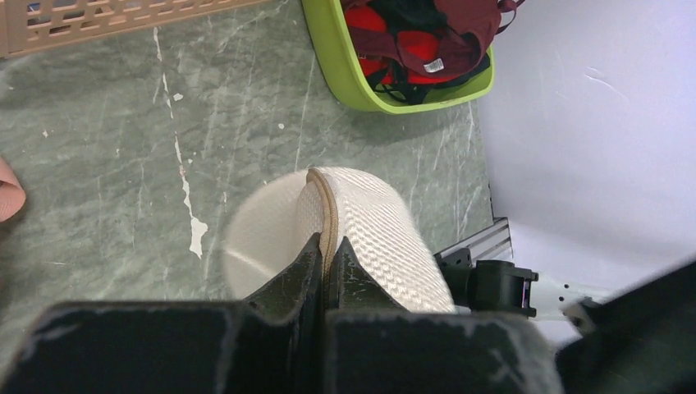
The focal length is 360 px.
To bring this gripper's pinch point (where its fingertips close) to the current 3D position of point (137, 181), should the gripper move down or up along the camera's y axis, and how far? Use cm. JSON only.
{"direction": "up", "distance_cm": 3.2}

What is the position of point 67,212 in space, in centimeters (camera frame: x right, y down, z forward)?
(-21.5, 1.0, 26.9)

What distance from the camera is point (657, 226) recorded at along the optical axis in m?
0.597

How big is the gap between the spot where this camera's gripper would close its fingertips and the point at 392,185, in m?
0.391

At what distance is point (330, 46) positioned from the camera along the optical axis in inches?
15.81

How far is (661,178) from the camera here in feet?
1.910

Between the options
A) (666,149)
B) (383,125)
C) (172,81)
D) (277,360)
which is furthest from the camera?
(666,149)

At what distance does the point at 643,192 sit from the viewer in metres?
0.602

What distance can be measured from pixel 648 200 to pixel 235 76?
2.253ft

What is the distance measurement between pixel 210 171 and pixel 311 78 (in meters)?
0.176

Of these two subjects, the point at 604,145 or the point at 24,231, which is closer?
the point at 24,231

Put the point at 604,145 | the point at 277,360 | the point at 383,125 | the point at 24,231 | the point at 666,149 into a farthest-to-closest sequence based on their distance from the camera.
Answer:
the point at 604,145 > the point at 666,149 > the point at 383,125 > the point at 24,231 > the point at 277,360

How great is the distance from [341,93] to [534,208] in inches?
20.83

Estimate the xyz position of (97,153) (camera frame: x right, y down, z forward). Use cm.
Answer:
(-20.2, -3.7, 28.4)

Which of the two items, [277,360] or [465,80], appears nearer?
[277,360]

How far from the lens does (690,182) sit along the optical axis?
55.8cm

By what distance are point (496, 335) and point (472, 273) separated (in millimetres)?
528

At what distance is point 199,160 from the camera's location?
0.339 m

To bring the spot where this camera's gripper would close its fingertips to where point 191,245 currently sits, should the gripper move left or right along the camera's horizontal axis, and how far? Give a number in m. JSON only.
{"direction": "left", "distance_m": 0.140}

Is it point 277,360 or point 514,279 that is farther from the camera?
point 514,279

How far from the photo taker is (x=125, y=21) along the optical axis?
0.935 feet

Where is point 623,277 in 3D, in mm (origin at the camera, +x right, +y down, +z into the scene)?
(509, 145, 645)

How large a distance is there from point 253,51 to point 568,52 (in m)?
0.582

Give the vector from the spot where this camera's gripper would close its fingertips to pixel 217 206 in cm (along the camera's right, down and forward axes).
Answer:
(-12.2, -1.0, 19.9)

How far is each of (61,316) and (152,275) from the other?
0.313 meters

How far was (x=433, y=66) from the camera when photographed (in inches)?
19.12

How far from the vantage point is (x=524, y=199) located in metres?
0.753
